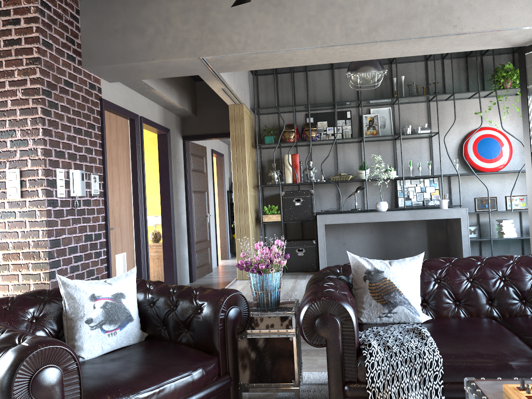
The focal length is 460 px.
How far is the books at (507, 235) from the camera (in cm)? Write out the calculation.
Endpoints: (497, 235), (517, 235)
Physical size ≈ 29.2 cm
Size in pixels = 517 − 497 = 20 px
Depth = focal length × physical size ÷ size in pixels = 460 × 29.2 ÷ 20 = 671.6 cm
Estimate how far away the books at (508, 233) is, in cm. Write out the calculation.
Endpoints: (497, 233), (516, 233)
Physical size ≈ 28.7 cm
Size in pixels = 516 − 497 = 19 px
Depth = focal length × physical size ÷ size in pixels = 460 × 28.7 ÷ 19 = 694.8 cm
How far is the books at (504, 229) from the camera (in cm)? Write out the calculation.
Endpoints: (495, 229), (516, 229)
Physical size ≈ 30.8 cm
Size in pixels = 516 − 495 = 21 px
Depth = focal length × physical size ÷ size in pixels = 460 × 30.8 ÷ 21 = 674.7 cm
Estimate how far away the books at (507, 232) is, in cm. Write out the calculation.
Endpoints: (497, 232), (516, 231)
Physical size ≈ 27.6 cm
Size in pixels = √((516 − 497)² + (232 − 231)²) = 19 px
Depth = focal length × physical size ÷ size in pixels = 460 × 27.6 ÷ 19 = 668.2 cm
